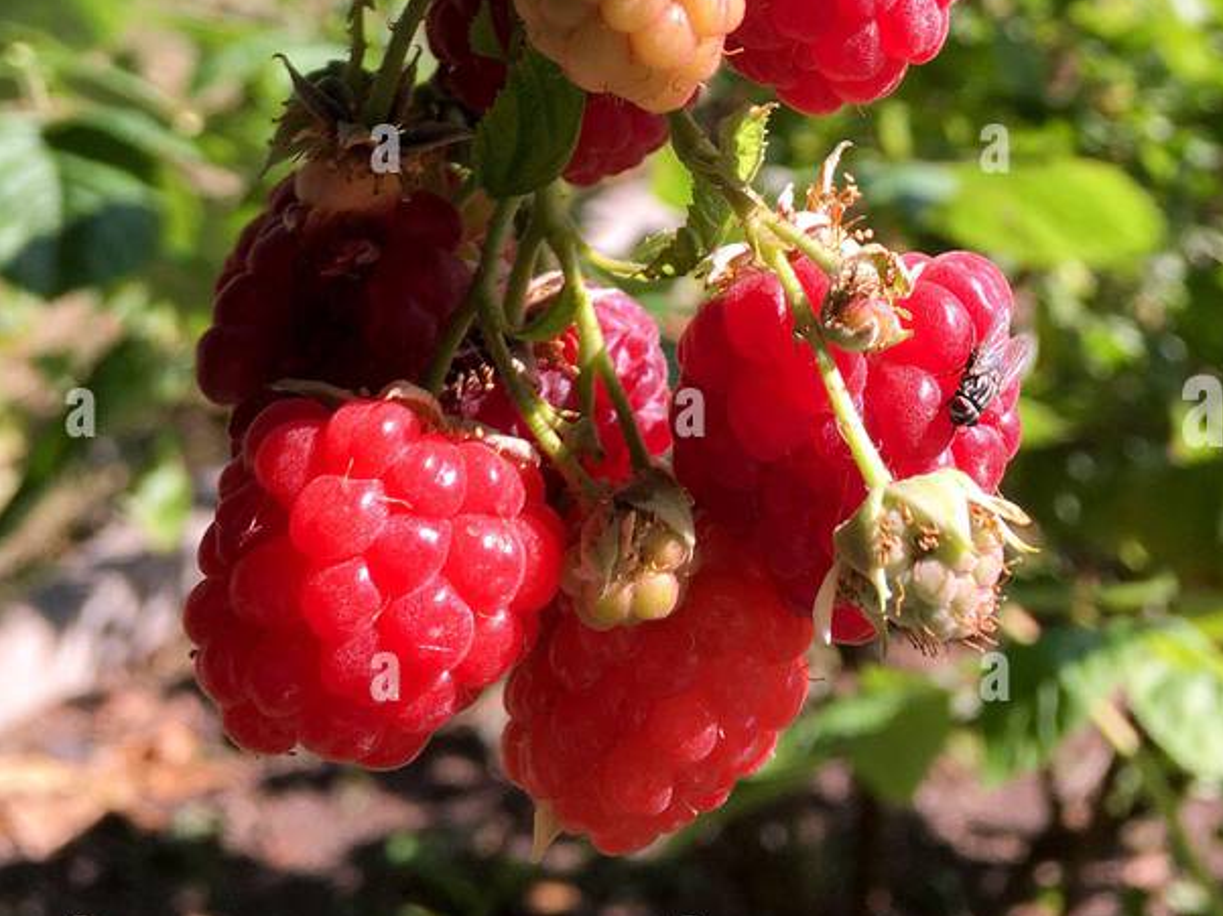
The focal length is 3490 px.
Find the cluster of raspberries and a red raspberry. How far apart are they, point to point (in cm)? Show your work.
Cluster of raspberries: pixel (645, 472), depth: about 19.8 cm
Red raspberry: pixel (797, 435), depth: about 20.1 cm
Gap in the image plane: about 0.9 cm
Depth gap = 20.1 - 19.8 = 0.3 cm
Distance = sqrt(gap in the image plane^2 + depth gap^2) = sqrt(0.9^2 + 0.3^2) = 0.9 cm
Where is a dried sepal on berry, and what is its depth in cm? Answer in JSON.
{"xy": [931, 559], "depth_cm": 19.2}
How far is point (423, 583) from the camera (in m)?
0.19
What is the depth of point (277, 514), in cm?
20.2
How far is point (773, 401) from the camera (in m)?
0.20
